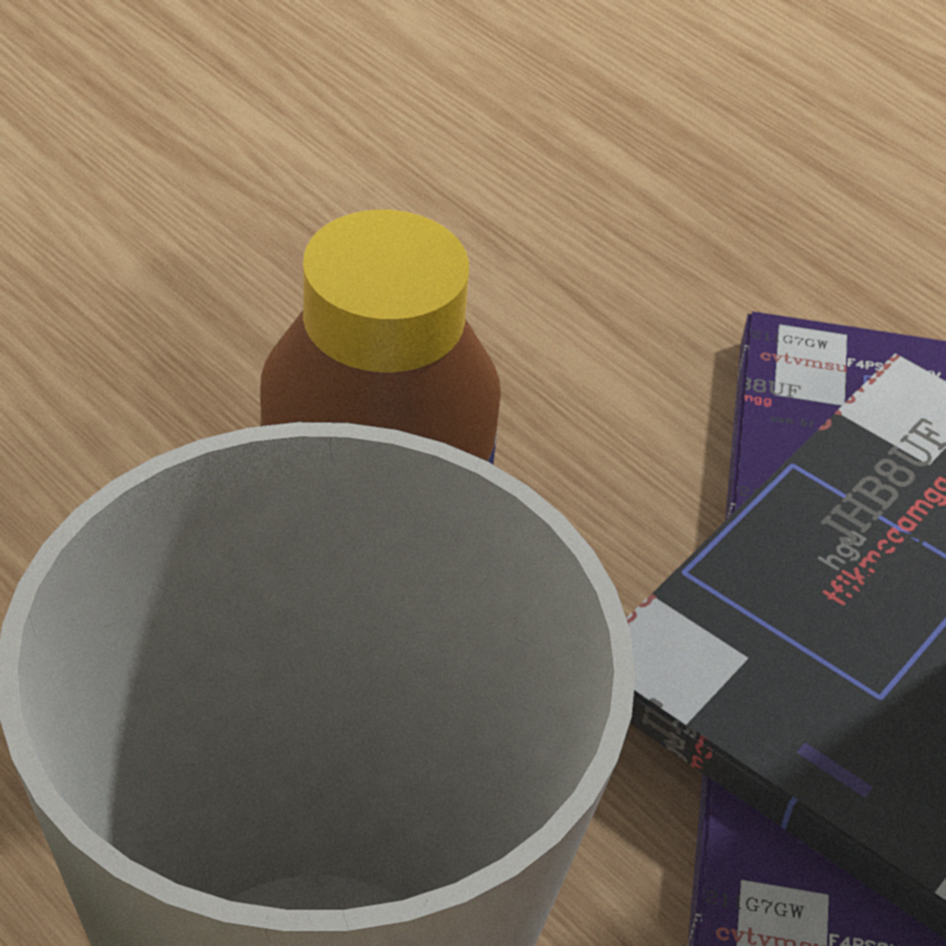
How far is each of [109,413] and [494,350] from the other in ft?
0.315

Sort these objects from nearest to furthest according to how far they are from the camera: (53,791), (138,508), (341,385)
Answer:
(53,791)
(138,508)
(341,385)

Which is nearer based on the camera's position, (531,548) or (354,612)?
(531,548)

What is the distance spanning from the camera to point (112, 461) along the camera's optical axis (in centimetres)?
44.8

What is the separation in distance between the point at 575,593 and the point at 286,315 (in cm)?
21.2

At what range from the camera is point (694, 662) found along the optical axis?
39.3cm

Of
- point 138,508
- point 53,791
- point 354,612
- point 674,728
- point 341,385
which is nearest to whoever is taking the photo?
point 53,791

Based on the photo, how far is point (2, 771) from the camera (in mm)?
389

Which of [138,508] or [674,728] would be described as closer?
[138,508]

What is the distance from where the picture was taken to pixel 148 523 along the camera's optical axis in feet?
0.985

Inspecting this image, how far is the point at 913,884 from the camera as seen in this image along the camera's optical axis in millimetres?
362

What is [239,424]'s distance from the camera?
0.459m

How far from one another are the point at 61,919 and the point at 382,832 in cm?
6.4

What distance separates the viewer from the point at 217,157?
0.527 m

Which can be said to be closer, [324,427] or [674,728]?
[324,427]

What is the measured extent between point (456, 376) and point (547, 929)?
10.8cm

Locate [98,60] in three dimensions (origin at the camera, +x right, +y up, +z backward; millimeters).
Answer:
(-107, 118, -554)

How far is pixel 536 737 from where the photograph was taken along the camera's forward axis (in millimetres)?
313

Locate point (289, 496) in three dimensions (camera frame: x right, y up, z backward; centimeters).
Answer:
(-2.9, -0.4, -31.1)

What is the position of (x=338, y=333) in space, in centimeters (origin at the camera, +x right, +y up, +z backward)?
(-2.4, 2.5, -34.4)

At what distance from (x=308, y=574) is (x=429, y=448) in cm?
3.5

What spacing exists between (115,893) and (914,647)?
0.202 metres

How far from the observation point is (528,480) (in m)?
0.453
